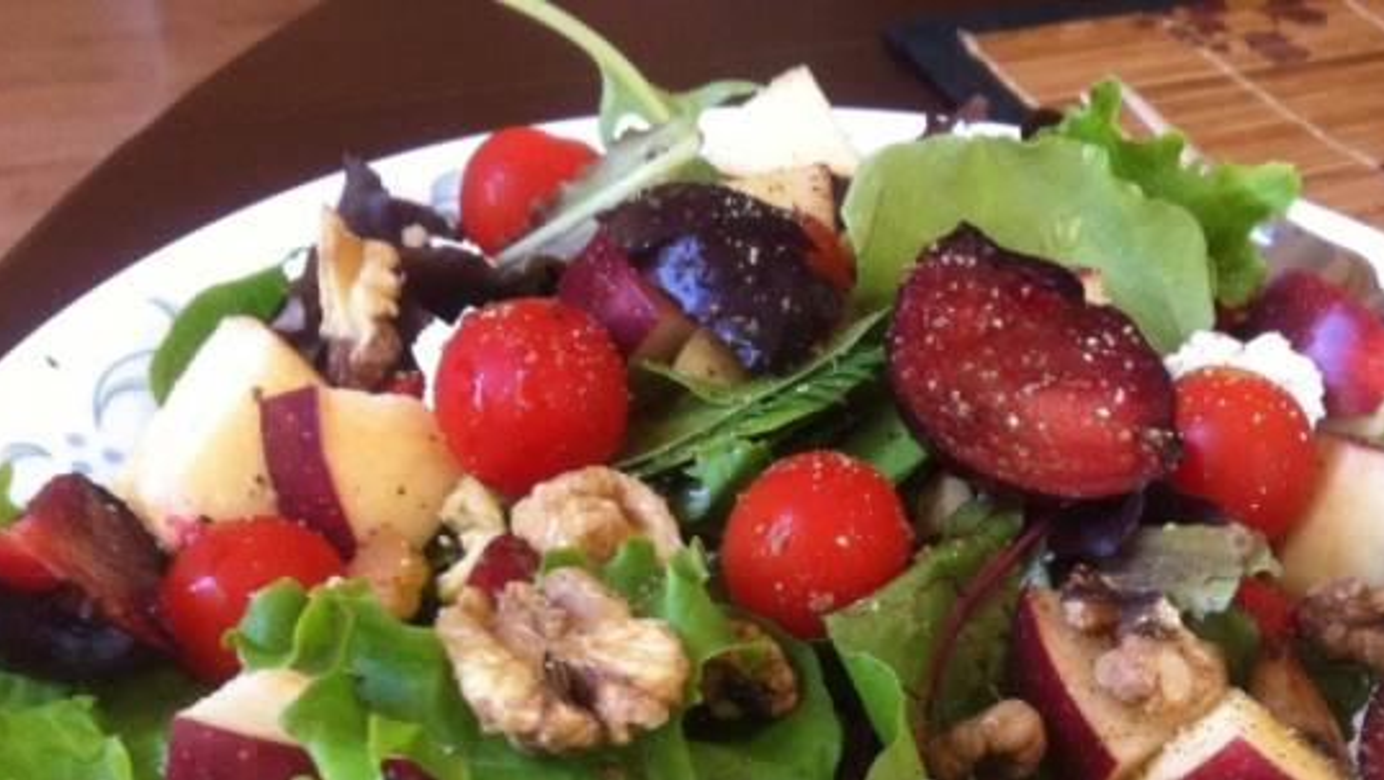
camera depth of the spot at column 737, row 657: 33.7 centimeters
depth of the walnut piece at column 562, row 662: 32.5 centimeters
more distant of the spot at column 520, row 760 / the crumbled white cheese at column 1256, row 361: the crumbled white cheese at column 1256, row 361
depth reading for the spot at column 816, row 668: 34.5 centimeters
